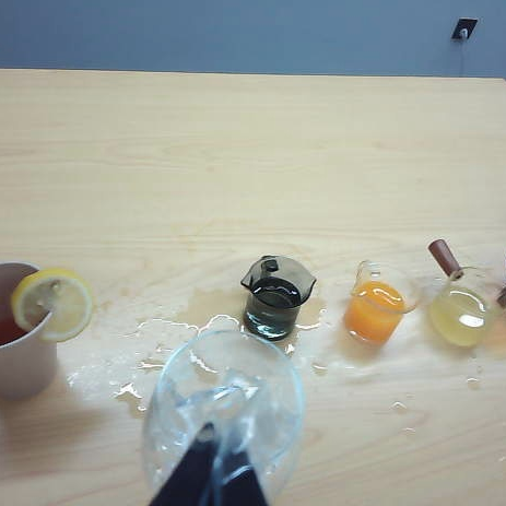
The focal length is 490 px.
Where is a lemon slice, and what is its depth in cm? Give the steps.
Position in the image: (57, 292)
Opposite edges: (51, 268), (51, 340)
Apparent size = 340 − 268 = 72 px
True size ≈ 5.0 cm
Distance from the camera = focal length × true size ÷ apparent size = 490 × 5.0 ÷ 72 = 34.0 cm
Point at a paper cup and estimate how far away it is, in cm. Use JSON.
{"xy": [19, 368], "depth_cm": 35.1}
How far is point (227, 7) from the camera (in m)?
1.739
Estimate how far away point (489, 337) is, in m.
0.513
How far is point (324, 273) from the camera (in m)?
0.534
